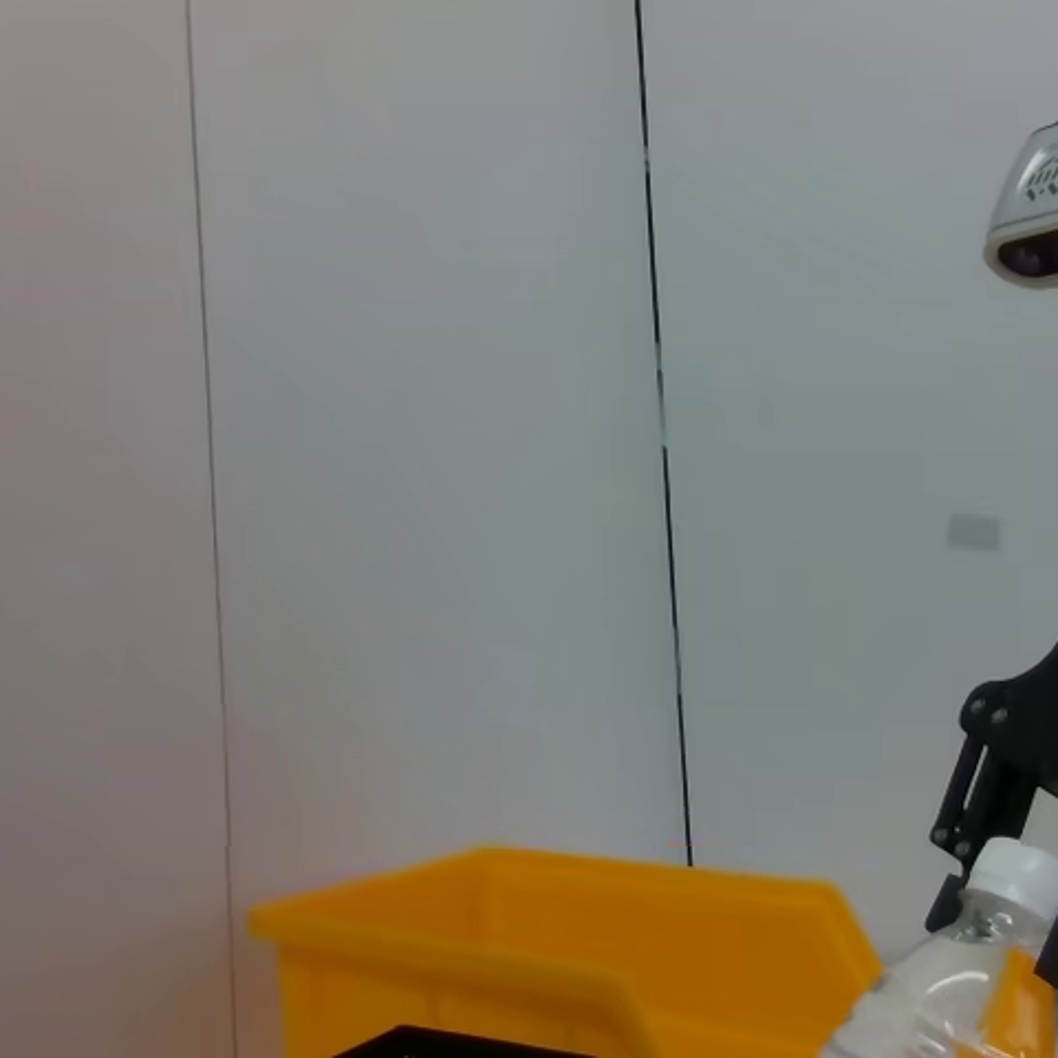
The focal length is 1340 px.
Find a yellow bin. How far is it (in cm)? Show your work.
Position in the image: (662, 964)
Edges: (278, 953), (873, 953)
Apparent size = 873 - 278 = 595 px
Physical size ~ 22.2 cm
Depth = focal length * physical size / apparent size = 1340 * 22.2 / 595 = 50.0 cm
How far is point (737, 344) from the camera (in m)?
0.88
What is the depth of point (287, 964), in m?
0.52
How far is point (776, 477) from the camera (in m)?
0.86
